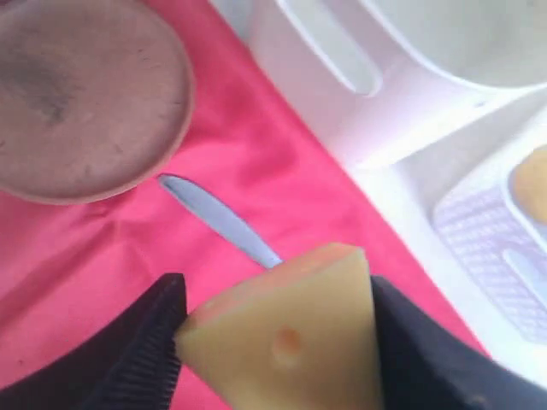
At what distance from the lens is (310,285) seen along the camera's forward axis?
9.2 centimetres

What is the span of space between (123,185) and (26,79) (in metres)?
0.096

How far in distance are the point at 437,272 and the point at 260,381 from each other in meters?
0.258

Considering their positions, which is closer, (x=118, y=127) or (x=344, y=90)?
(x=344, y=90)

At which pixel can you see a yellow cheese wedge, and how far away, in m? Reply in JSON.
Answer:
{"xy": [286, 337], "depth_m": 0.088}

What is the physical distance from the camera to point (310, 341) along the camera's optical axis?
0.268 feet

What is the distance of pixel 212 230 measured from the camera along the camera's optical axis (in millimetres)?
274

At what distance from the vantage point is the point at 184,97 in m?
0.283

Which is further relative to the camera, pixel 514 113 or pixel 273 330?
pixel 514 113

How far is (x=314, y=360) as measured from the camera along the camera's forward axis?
7.5 centimetres

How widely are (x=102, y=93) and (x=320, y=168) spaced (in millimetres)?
154

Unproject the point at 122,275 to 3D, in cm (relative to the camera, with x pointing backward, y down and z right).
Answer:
(-25.8, 5.3, -9.1)

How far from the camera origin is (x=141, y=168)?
26.8 centimetres

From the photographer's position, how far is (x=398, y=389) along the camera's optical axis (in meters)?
0.087

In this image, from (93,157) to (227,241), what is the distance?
10.0cm

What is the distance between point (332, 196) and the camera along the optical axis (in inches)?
11.33

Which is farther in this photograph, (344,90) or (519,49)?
(519,49)

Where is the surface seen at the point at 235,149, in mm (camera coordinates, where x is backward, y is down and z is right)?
(-287, -27, -25)
